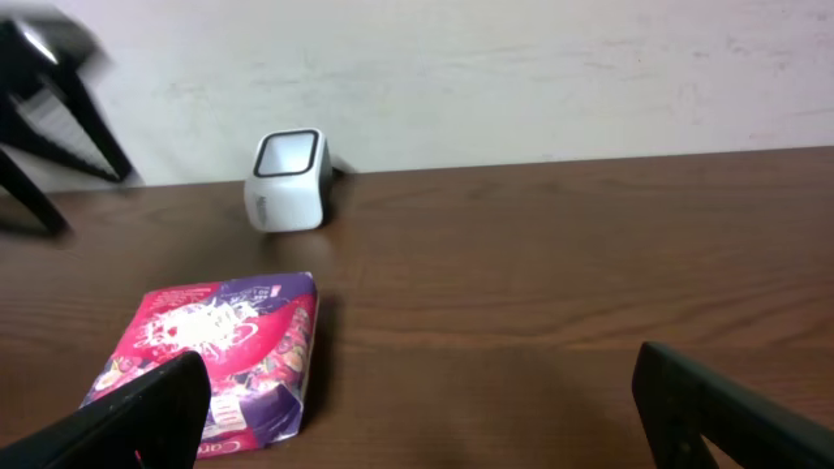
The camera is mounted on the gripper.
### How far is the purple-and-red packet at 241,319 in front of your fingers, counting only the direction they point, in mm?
155

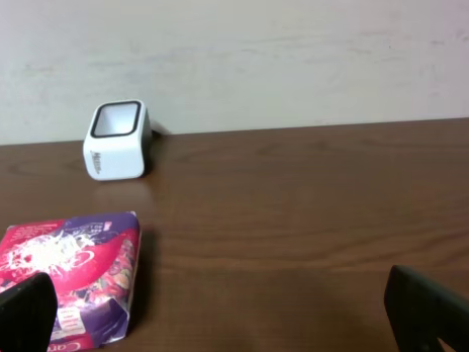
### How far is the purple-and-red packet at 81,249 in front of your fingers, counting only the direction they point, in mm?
154

